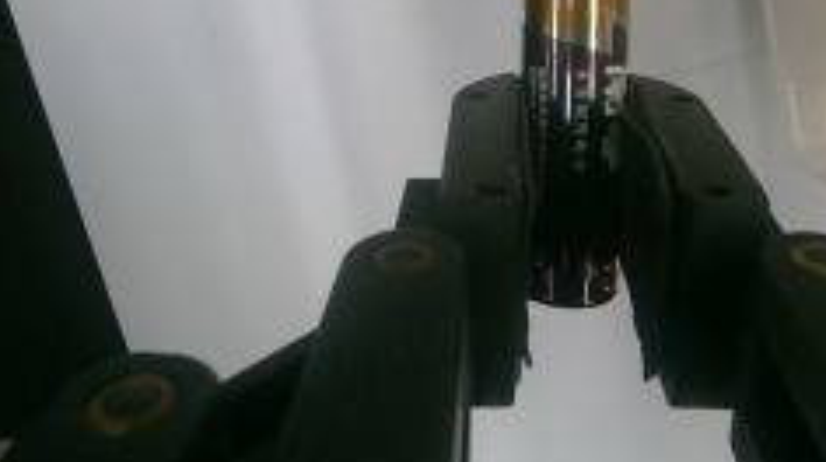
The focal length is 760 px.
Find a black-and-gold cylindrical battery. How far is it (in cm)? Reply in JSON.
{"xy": [575, 33], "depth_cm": 9.8}
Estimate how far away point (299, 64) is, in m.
0.27
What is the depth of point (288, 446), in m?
0.05
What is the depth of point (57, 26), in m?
0.26
